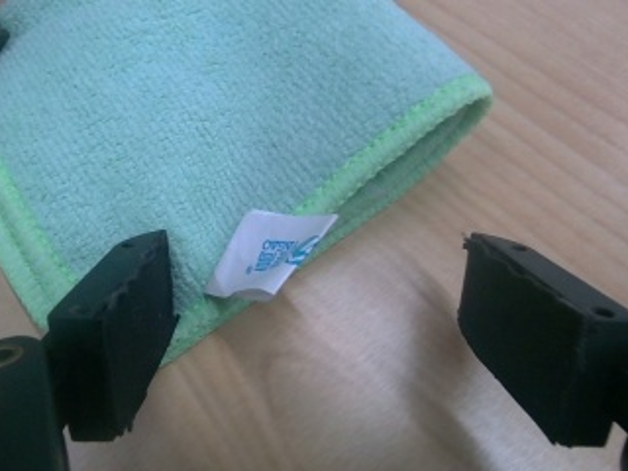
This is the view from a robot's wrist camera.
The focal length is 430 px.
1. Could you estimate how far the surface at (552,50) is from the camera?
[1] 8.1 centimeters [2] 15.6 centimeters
2
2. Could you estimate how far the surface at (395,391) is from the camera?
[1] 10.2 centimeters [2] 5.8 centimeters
1
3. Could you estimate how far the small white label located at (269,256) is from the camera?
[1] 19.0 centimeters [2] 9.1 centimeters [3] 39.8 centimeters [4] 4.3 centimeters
2
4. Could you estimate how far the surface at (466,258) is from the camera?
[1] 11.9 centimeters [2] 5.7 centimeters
1
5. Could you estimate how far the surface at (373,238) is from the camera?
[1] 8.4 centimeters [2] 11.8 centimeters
2
